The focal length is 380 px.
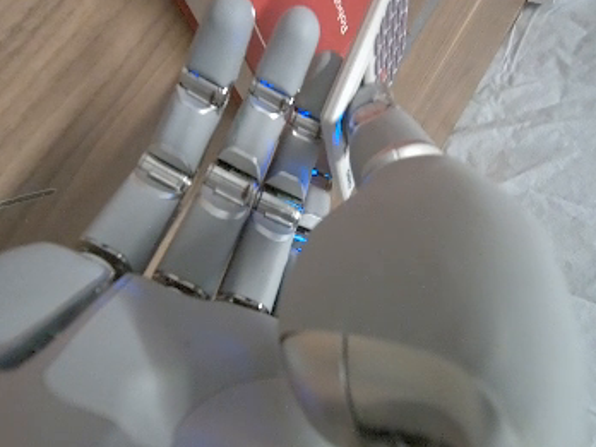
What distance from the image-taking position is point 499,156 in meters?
0.589

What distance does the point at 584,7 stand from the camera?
64.0cm

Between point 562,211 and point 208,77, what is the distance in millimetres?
571

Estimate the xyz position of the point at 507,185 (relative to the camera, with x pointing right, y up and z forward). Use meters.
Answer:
(0.311, 0.052, 0.565)

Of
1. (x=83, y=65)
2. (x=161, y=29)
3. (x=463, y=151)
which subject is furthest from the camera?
(x=463, y=151)

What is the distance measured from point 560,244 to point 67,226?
0.567 m

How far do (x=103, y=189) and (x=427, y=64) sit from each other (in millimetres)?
394

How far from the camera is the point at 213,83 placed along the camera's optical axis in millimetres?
112

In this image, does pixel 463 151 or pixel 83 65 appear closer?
pixel 83 65

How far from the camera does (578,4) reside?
64.8cm

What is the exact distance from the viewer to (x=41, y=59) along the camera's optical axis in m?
0.150

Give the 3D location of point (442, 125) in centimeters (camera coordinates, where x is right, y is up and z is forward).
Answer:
(22.2, 13.9, 58.0)

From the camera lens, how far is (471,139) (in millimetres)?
616

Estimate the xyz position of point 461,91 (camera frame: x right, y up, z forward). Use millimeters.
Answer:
(256, 191, 590)

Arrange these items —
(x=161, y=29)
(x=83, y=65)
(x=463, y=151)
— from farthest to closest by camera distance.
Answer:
1. (x=463, y=151)
2. (x=161, y=29)
3. (x=83, y=65)

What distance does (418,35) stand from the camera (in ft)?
1.313

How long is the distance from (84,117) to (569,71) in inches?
28.04

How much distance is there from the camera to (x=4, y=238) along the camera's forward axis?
0.165m

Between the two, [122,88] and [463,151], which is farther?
[463,151]

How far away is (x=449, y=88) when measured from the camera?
21.39 inches

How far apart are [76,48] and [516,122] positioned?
24.83 inches
